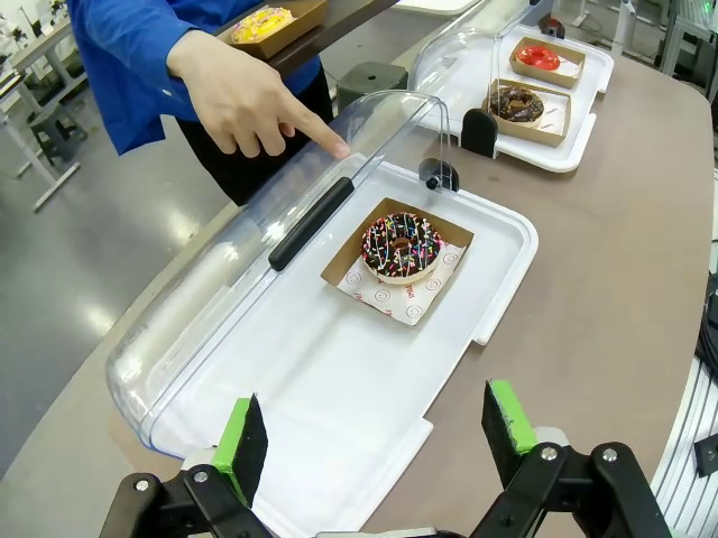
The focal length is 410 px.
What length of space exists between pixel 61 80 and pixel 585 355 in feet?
17.230

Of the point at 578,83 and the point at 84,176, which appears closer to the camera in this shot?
the point at 578,83

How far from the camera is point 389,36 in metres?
2.545

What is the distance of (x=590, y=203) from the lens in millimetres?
510

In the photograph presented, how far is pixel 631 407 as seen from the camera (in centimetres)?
36.2

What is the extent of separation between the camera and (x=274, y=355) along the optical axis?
46.0 centimetres

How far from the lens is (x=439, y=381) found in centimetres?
41.2

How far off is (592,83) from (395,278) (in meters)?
0.595

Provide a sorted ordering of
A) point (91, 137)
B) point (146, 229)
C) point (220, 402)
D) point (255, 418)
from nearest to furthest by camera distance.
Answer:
point (255, 418) < point (220, 402) < point (146, 229) < point (91, 137)

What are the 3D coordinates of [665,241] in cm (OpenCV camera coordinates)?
(43.8, -4.6, 45.9)

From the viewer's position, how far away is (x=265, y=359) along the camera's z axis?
1.505ft

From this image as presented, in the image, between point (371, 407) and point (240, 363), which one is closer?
point (371, 407)

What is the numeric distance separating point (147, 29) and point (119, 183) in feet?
7.750

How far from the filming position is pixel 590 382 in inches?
15.24

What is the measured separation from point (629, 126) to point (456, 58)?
1.203 feet

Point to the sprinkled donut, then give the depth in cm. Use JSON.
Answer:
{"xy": [398, 247], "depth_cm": 48.6}

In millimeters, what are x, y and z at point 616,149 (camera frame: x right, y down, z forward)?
(430, -206, 557)

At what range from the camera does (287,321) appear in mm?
482
